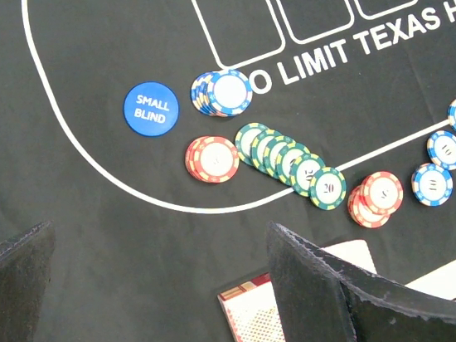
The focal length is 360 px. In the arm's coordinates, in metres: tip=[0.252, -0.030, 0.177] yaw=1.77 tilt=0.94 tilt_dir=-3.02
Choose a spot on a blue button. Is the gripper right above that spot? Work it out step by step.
Blue button: at (150, 100)
Where the gripper would land: (148, 217)
Offset right in the picture ~ 0.000 m
Offset up in the picture ~ 0.103 m
Picture right, in the arm's axes = (cos(yaw), sin(yaw)) = (cos(1.77), sin(1.77)) = (-0.198, 0.980)
Picture up, in the arm's axes = (-sin(yaw), cos(yaw)) = (-0.980, -0.198)
Move = offset right * picture right + offset up * picture up = 0.000 * (-0.198, 0.980) + 0.103 * (-0.980, -0.198) = (-0.101, -0.020) m
New position = tip + move = (0.252, -0.030) + (-0.101, -0.020) = (0.151, -0.050) m
Length of the move = sqrt((-0.101)**2 + (-0.020)**2) = 0.103 m
Lined up (within 0.02 m)? 0.103 >= 0.02, so no
